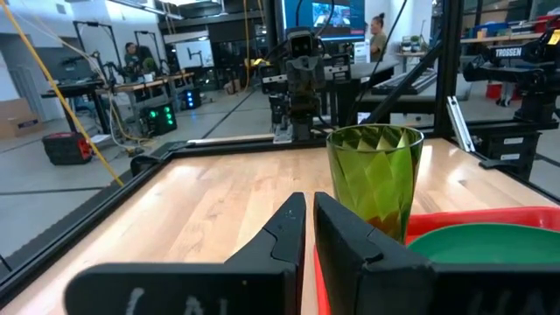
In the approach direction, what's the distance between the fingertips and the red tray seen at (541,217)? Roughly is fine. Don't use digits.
twenty-two centimetres
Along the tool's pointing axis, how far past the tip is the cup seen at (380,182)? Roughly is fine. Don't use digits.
thirteen centimetres
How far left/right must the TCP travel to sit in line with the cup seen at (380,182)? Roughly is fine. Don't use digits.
right by eight centimetres
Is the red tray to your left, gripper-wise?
nope
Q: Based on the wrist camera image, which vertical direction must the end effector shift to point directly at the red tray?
down
